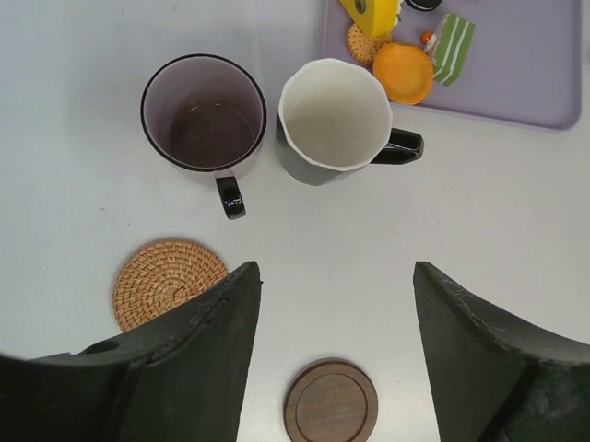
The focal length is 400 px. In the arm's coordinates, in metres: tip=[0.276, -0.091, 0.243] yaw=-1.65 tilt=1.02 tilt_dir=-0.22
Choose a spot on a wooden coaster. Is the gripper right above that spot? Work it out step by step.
Wooden coaster: pixel (330, 402)
Spot straight below the gripper: (284, 270)
Gap right in the image: about 0.043 m
Gap up in the image: about -0.124 m
Image right, in the arm's axes = (cos(yaw), sin(yaw)) = (cos(-1.65), sin(-1.65)) = (-0.079, -0.997)
Image up, in the arm's axes = (-sin(yaw), cos(yaw)) = (0.997, -0.079)
Move = gap right * image right + gap up * image up = 0.043 * (-0.079, -0.997) + (-0.124) * (0.997, -0.079) = (-0.127, -0.033) m
Goal = tip + move = (0.276, -0.091) + (-0.127, -0.033) = (0.149, -0.124) m
Distance to move = sqrt((-0.127)^2 + (-0.033)^2) = 0.131 m
Lined up (within 0.02 m)? 0.131 >= 0.02, so no
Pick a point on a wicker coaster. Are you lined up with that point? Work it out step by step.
Wicker coaster: pixel (168, 281)
Spot straight below the gripper: (284, 270)
Gap right in the image: about -0.104 m
Gap up in the image: about -0.009 m
Image right, in the arm's axes = (cos(yaw), sin(yaw)) = (cos(-1.65), sin(-1.65)) = (-0.079, -0.997)
Image up, in the arm's axes = (-sin(yaw), cos(yaw)) = (0.997, -0.079)
Move = gap right * image right + gap up * image up = -0.104 * (-0.079, -0.997) + (-0.009) * (0.997, -0.079) = (-0.001, 0.104) m
Goal = tip + move = (0.276, -0.091) + (-0.001, 0.104) = (0.275, 0.013) m
Distance to move = sqrt((-0.001)^2 + 0.104^2) = 0.104 m
Lined up (within 0.02 m)? 0.104 >= 0.02, so no
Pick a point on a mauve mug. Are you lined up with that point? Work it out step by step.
Mauve mug: pixel (204, 112)
Spot straight below the gripper: (284, 270)
Gap right in the image: about -0.077 m
Gap up in the image: about 0.143 m
Image right, in the arm's axes = (cos(yaw), sin(yaw)) = (cos(-1.65), sin(-1.65)) = (-0.079, -0.997)
Image up, in the arm's axes = (-sin(yaw), cos(yaw)) = (0.997, -0.079)
Move = gap right * image right + gap up * image up = -0.077 * (-0.079, -0.997) + 0.143 * (0.997, -0.079) = (0.149, 0.065) m
Goal = tip + move = (0.276, -0.091) + (0.149, 0.065) = (0.425, -0.026) m
Distance to move = sqrt(0.149^2 + 0.065^2) = 0.163 m
Lined up (within 0.02 m)? 0.163 >= 0.02, so no
